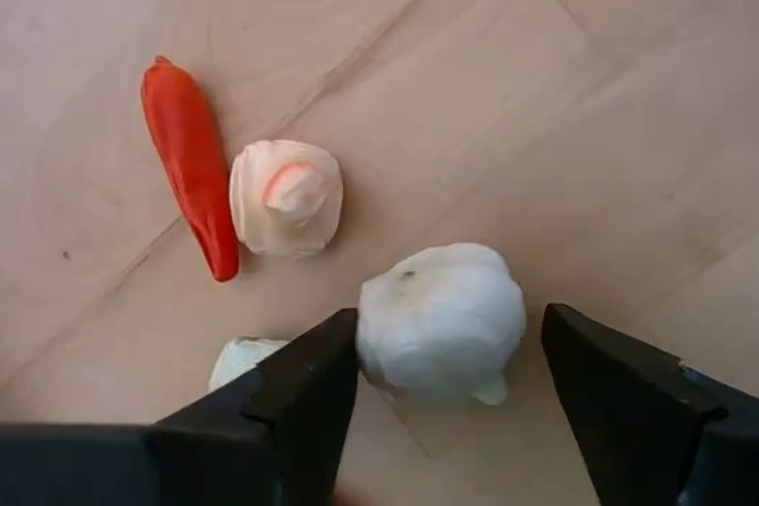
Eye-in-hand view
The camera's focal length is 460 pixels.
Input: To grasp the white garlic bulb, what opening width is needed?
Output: The real-world width of the white garlic bulb is close to 3.4 centimetres.
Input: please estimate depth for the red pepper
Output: From the lens, the red pepper is about 11.2 centimetres away.
